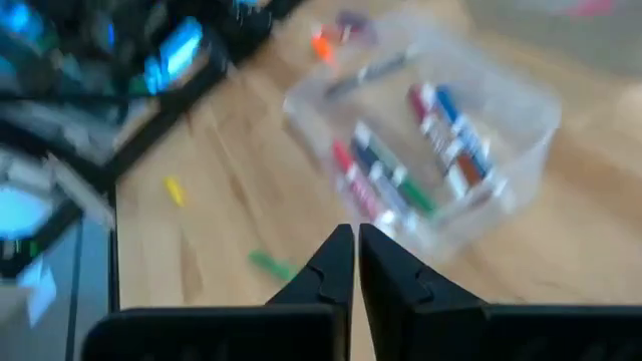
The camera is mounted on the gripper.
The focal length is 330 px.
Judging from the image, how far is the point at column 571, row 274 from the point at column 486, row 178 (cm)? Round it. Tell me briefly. Straight line: 8 cm.
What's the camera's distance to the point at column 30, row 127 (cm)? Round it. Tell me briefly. Maybe 50 cm.
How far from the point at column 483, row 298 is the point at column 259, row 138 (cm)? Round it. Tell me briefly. Estimated: 33 cm.
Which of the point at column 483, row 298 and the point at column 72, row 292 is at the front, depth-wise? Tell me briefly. That would be the point at column 483, row 298.
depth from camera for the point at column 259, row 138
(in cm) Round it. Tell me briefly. About 44 cm.
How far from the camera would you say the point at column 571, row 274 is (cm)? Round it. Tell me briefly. Depth: 20 cm.
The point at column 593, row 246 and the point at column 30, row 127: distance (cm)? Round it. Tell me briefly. 71 cm
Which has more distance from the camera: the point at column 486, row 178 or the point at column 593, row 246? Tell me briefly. It's the point at column 486, row 178.
